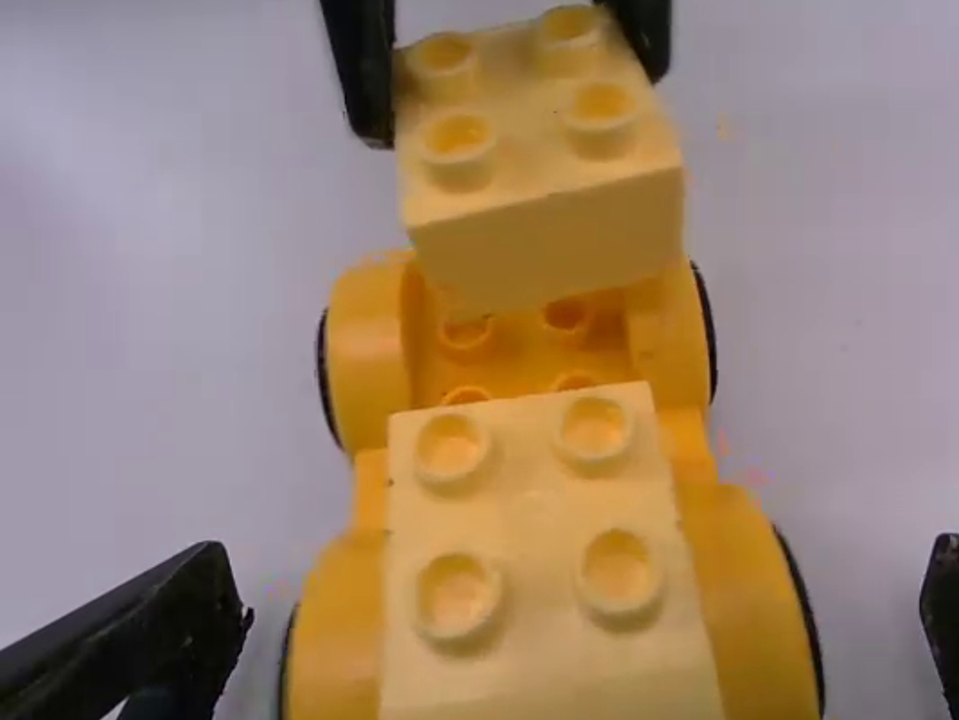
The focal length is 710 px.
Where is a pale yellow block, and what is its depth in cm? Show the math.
Pixel: (561, 634)
Edge pixels: (387, 562), (692, 562)
Size in the image = 692 - 387 = 305 px
True size ≈ 3.1 cm
Depth = focal length × true size / size in the image = 710 × 3.1 / 305 = 7.2 cm
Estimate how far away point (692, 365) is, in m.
0.104
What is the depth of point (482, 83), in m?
0.091
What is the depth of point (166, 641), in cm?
8.0
